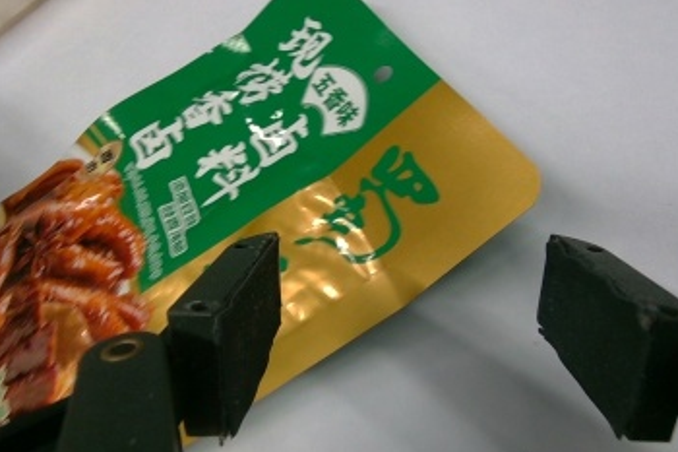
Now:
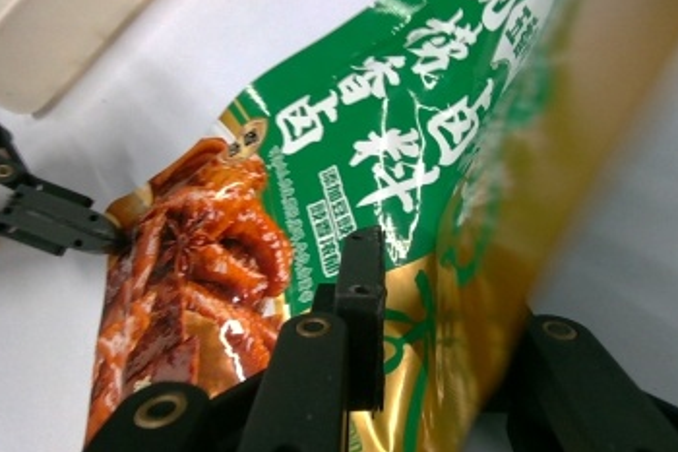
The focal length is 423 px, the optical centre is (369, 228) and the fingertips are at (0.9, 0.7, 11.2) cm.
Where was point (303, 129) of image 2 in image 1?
[154, 148]
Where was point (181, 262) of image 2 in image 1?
[38, 265]
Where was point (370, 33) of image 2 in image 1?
[208, 73]
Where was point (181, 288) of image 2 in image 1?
[38, 285]
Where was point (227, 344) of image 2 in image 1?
[84, 321]
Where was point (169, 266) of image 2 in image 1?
[25, 270]
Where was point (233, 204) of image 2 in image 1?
[91, 212]
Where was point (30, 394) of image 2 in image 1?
out of view
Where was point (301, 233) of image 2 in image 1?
[153, 228]
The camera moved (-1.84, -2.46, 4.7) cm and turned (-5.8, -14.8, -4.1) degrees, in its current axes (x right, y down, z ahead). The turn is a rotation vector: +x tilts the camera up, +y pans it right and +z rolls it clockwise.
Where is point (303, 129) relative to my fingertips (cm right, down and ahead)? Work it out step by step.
Same point in image 1: (154, 148)
Lens distortion: small
Without the rotation = (154, 148) rotated by (5.8, 14.8, 4.1) degrees = (282, 101)
Disparity in y = 101 − 129 = -28 px
Pixels from centre = 101 − 228 = -127 px
Depth = (focal length × move down − pixels from centre × move ahead) ÷ disparity = (423 × (-2.46) − (-127) × 4.7) ÷ (-28) = (-1040.58 − (-596.9)) ÷ (-28) = -443.68 ÷ (-28) = 15.8 cm
Right of the camera = (x − centre x) × depth ÷ focal length = (303 − 369) × 15.8 ÷ 423 = -2.5 cm
Down from the camera = (y − centre y) × depth ÷ focal length = (129 − 228) × 15.8 ÷ 423 = -3.7 cm
Offset = (right, down, depth) − fingertips = (-2.5, -3.7, 15.8) − (0.9, 0.7, 11.2) = (-3.4, -4.4, 4.6) cm
If I closed now, would that point be between the fingertips? no
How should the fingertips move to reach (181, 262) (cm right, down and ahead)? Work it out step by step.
Same point in image 1: (38, 265)
Lens distortion: small
Without the rotation = (38, 265) rotated by (5.8, 14.8, 4.1) degrees = (187, 203)
Disparity in y = 203 − 262 = -59 px
Pixels from centre = 203 − 228 = -25 px
Depth = (focal length × move down − pixels from centre × move ahead) ÷ disparity = (423 × (-2.46) − (-25) × 4.7) ÷ (-59) = (-1040.58 − (-117.5)) ÷ (-59) = -923.08 ÷ (-59) = 15.6 cm
Right of the camera = (x − centre x) × depth ÷ focal length = (181 − 369) × 15.6 ÷ 423 = -6.9 cm
Down from the camera = (y − centre y) × depth ÷ focal length = (262 − 228) × 15.6 ÷ 423 = 1.3 cm
Offset = (right, down, depth) − fingertips = (-6.9, 1.3, 15.6) − (0.9, 0.7, 11.2) = (-7.8, 0.6, 4.4) cm
If I closed now, would that point be between the fingertips? no
